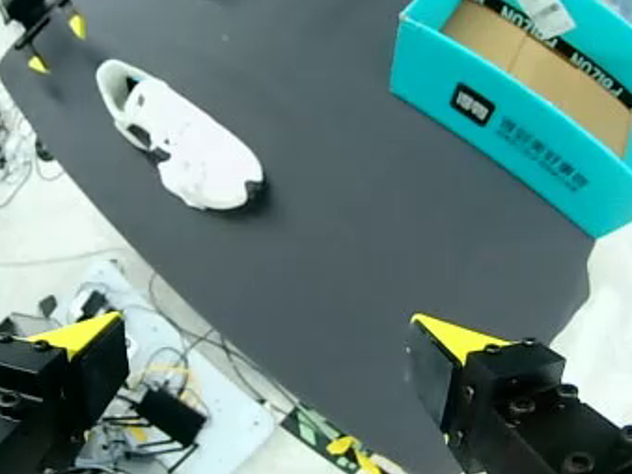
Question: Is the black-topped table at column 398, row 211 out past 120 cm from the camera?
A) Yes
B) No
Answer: B) No

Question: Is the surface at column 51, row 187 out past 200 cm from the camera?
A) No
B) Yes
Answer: A) No

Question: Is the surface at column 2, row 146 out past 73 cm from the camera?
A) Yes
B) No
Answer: A) Yes

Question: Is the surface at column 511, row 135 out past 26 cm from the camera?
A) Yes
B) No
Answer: A) Yes

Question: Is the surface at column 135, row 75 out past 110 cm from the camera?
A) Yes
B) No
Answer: B) No

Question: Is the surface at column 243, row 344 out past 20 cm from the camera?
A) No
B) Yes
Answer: B) Yes

